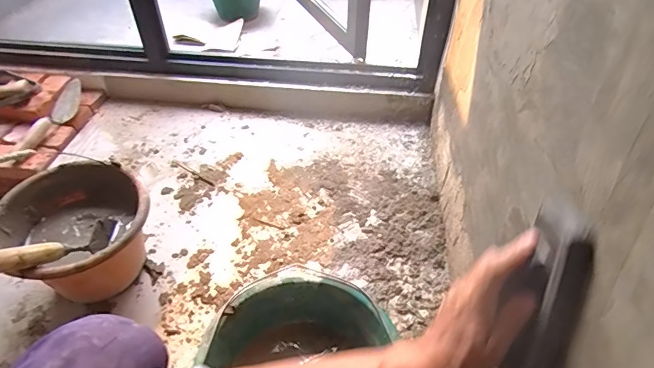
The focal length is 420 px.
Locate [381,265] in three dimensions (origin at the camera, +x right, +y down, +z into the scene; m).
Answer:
(0.106, 0.159, 0.835)

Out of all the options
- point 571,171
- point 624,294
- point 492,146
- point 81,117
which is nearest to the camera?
point 624,294

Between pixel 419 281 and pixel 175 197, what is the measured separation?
56.1cm

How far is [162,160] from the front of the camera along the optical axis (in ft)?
3.417

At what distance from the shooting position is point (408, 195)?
0.960m

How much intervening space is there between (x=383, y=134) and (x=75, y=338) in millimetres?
885

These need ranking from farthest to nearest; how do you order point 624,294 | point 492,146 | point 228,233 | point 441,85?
point 441,85 → point 228,233 → point 492,146 → point 624,294

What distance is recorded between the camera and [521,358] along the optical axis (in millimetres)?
401

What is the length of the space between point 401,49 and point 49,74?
1.142m

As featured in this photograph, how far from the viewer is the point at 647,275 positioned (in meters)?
0.272

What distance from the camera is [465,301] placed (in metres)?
0.401

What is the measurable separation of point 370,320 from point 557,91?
0.404 meters

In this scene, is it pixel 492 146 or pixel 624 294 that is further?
pixel 492 146

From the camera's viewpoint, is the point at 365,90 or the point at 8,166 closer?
the point at 8,166

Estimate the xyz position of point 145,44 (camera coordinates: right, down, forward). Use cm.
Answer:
(-50.4, -38.8, 114.7)

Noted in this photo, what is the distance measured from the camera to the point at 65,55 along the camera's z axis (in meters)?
1.132

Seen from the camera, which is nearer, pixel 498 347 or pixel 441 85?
pixel 498 347

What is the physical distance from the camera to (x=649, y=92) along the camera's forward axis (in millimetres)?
279

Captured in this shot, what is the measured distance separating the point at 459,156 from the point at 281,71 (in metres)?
0.595

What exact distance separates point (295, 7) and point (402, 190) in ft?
4.388

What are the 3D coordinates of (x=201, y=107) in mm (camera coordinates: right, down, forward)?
(-360, -218, 1192)

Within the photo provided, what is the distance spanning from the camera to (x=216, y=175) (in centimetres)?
100.3

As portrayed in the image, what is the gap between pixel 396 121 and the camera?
1178mm
